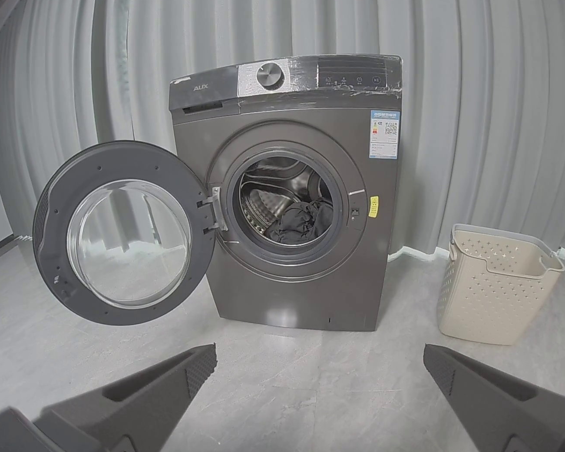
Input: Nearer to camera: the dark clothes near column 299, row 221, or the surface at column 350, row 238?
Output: surface at column 350, row 238
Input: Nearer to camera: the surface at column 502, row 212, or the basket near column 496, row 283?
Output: basket near column 496, row 283
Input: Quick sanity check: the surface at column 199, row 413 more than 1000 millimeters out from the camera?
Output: No
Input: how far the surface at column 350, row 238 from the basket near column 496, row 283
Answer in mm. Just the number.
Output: 482
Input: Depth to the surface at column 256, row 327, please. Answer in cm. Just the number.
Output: 82.6
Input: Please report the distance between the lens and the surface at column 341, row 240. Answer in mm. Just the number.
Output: 598
